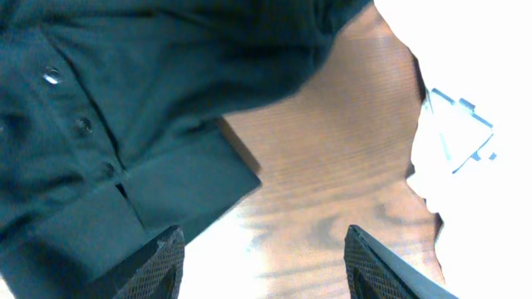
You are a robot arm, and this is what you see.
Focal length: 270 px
[INFO] fingertips to the garment located at [126, 71] (m): 0.196
